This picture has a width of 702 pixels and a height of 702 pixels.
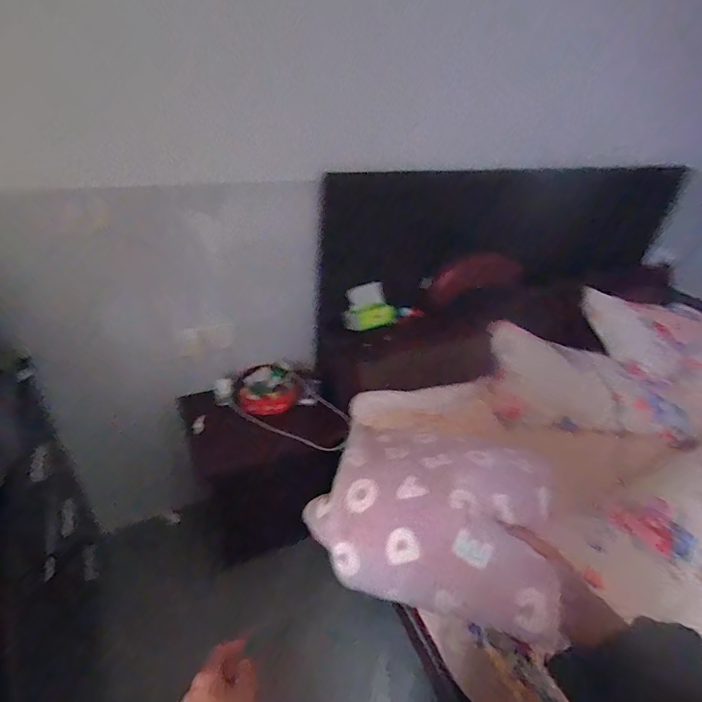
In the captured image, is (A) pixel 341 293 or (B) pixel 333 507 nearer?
(B) pixel 333 507

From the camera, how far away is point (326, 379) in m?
1.40

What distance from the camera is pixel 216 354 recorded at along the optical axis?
138.4 cm

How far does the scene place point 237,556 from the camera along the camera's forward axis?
1372mm

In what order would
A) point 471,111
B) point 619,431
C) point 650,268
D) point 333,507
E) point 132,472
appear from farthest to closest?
point 650,268 → point 619,431 → point 132,472 → point 471,111 → point 333,507

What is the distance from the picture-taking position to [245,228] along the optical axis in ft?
4.05

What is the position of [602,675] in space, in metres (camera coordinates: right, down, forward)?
(0.254, 0.327, 0.416)

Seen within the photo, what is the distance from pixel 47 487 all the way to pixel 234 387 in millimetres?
576

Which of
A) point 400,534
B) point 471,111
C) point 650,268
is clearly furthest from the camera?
point 650,268

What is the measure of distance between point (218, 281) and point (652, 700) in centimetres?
128.6

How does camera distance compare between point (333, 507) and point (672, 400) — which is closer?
point (333, 507)

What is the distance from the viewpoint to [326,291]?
4.397 feet

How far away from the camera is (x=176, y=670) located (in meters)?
1.18

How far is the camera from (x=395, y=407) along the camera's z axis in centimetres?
139.4

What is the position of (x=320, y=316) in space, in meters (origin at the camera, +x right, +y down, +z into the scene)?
(-0.102, -0.114, 1.374)

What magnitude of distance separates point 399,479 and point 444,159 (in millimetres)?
1149

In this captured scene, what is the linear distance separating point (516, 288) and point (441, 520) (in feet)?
4.68

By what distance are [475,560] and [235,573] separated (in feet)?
3.86

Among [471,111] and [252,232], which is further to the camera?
[252,232]

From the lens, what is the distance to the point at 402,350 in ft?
4.65

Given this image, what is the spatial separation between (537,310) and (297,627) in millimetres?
1477

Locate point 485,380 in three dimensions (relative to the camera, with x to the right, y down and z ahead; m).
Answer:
(0.513, 0.112, 1.578)

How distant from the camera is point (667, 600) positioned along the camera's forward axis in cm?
89.5
